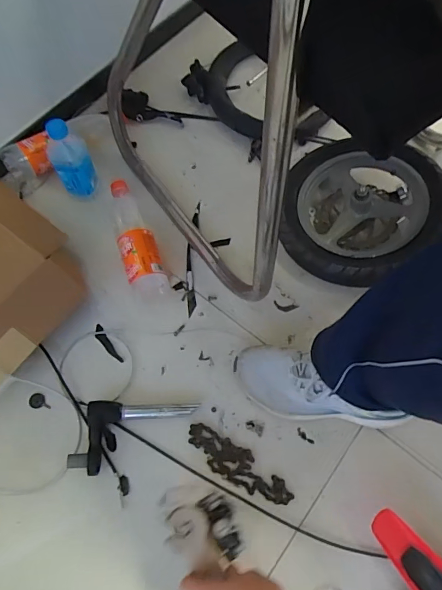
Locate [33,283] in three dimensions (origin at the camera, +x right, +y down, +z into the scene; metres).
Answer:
(-0.280, -0.018, 0.611)

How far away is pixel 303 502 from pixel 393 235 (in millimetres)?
468

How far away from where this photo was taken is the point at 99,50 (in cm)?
81.7

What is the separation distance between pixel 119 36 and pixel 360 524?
94.5 cm

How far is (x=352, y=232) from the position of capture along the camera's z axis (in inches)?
28.56

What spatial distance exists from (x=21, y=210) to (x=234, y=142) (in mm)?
432

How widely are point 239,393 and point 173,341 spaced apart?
13.8 centimetres

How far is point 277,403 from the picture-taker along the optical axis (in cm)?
61.5

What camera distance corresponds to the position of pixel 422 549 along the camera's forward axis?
547 millimetres

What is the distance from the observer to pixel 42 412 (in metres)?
0.639

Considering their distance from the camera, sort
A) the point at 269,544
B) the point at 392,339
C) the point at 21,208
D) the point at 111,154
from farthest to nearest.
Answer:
the point at 111,154 → the point at 21,208 → the point at 269,544 → the point at 392,339

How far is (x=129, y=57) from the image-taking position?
2.152 feet

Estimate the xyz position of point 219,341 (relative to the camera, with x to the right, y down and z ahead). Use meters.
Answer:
(-0.003, 0.079, 0.688)

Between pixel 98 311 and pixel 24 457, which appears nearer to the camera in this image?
pixel 24 457

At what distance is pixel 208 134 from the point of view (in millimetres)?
845

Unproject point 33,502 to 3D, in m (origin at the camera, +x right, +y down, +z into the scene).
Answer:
(-0.266, 0.293, 0.580)

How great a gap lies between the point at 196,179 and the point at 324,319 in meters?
0.368

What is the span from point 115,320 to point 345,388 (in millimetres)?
389

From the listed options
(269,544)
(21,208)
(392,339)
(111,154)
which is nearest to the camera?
(392,339)

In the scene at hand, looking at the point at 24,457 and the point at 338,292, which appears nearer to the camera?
the point at 24,457

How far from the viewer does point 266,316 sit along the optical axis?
70.8cm

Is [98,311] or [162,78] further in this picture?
[162,78]

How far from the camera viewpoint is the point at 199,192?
795 millimetres
